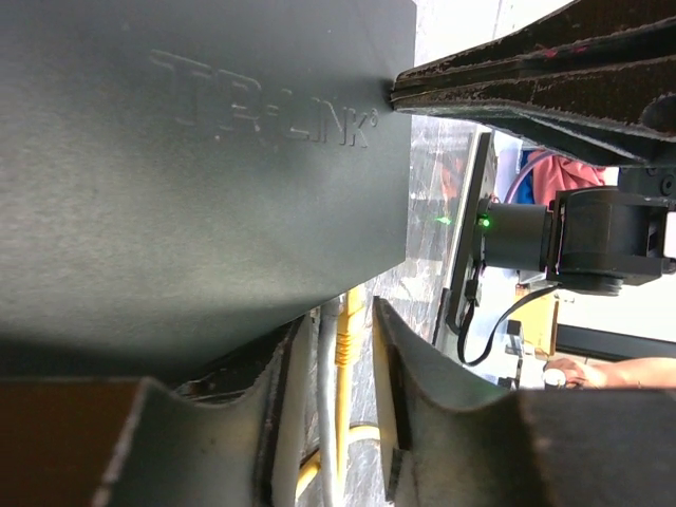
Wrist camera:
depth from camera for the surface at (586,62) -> That's 10 centimetres.
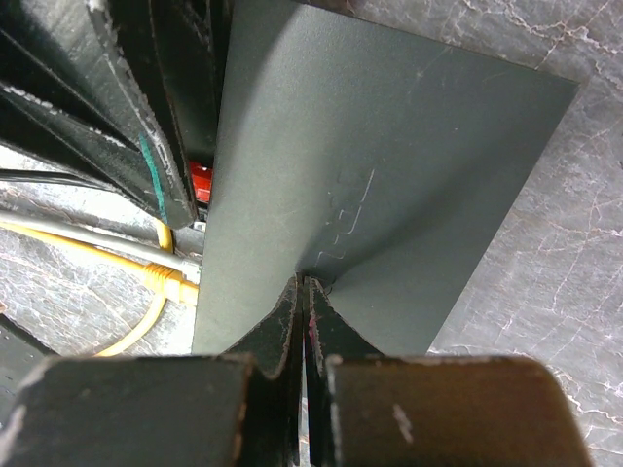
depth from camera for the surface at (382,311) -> That's 15 centimetres.
